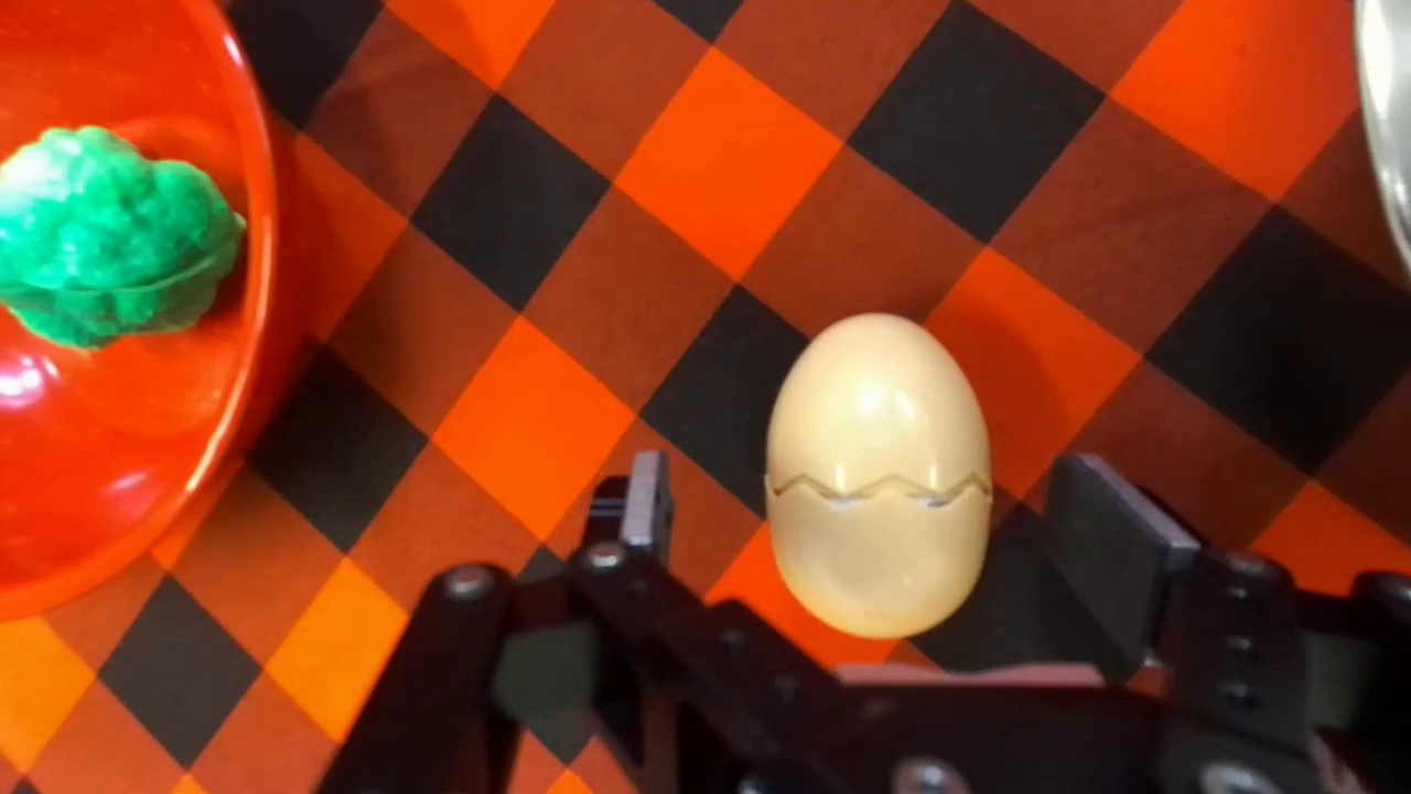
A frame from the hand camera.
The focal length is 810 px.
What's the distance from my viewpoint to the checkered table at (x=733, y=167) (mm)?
199 mm.
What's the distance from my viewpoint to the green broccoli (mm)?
184 mm.
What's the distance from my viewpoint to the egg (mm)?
151 mm.
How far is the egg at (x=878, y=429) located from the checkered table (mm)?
83 mm.
